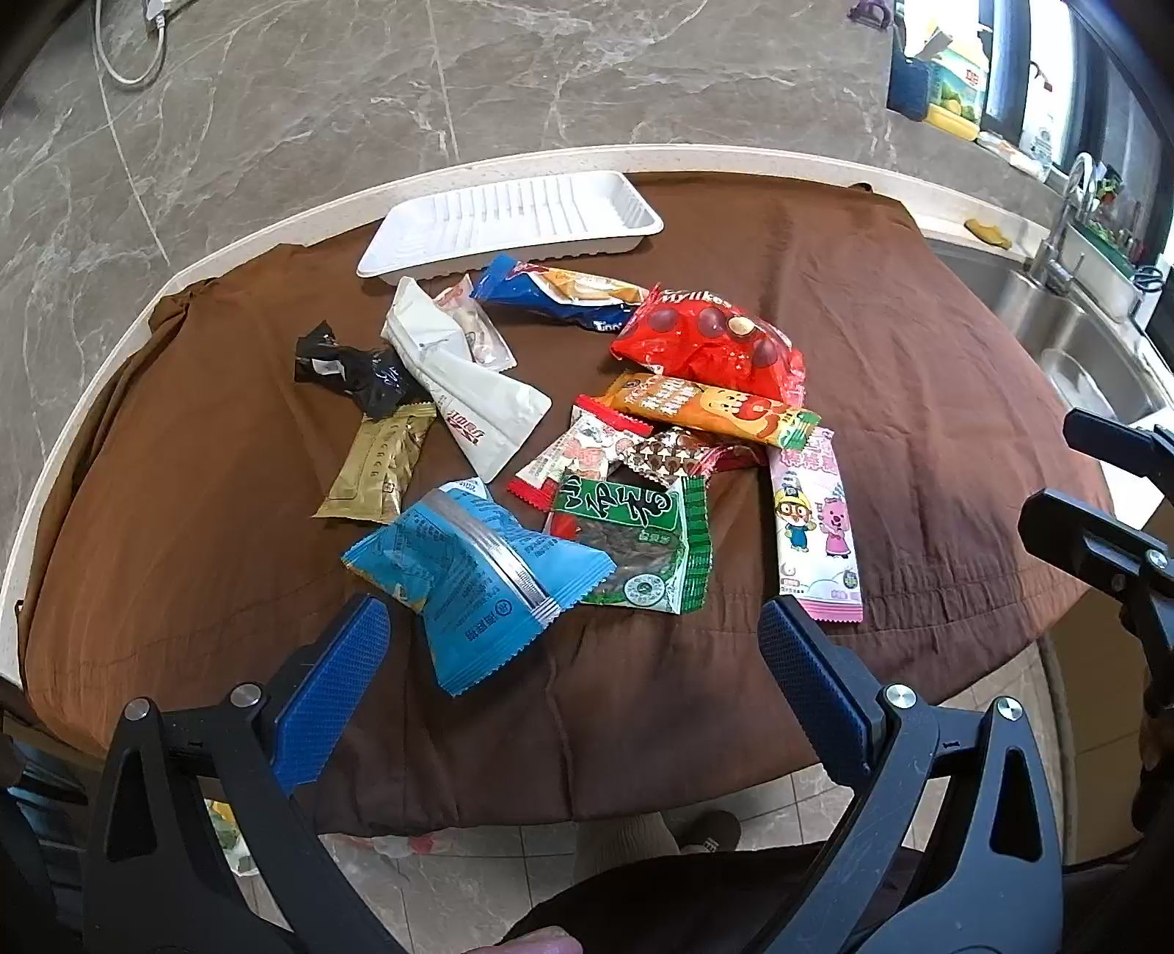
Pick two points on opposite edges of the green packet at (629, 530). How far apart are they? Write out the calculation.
Actual span ≈ 5.1 cm
Opposite edges: (629, 484), (629, 606)
Span in pixels = 606 - 484 = 122 px
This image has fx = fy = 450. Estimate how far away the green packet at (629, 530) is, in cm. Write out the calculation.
Depth = focal length × actual span / span in pixels = 450 × 5.1 / 122 = 18.8 cm
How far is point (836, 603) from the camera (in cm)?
17.2
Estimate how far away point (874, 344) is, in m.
0.286
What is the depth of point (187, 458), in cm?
26.2
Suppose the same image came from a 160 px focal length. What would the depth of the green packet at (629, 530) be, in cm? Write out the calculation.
Depth = focal length × actual span / span in pixels = 160 × 5.1 / 122 = 6.7 cm
